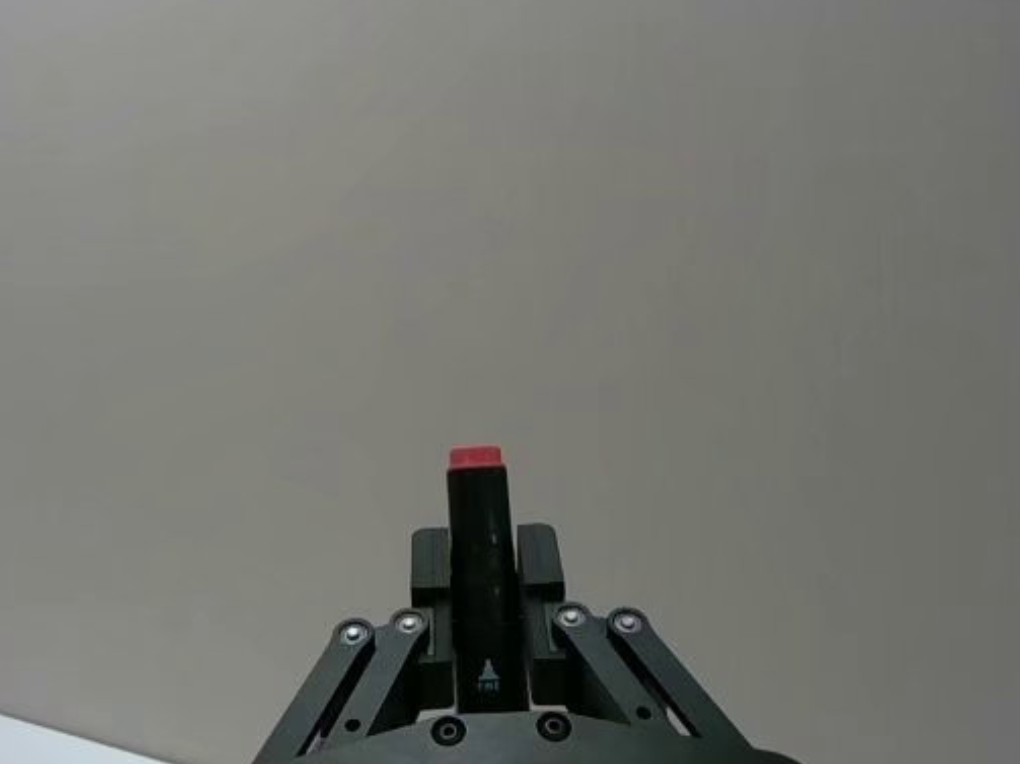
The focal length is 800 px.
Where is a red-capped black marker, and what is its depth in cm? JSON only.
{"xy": [483, 572], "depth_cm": 14.6}
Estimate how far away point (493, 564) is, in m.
0.147
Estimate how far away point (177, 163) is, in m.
0.418
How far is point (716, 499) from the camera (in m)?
0.334
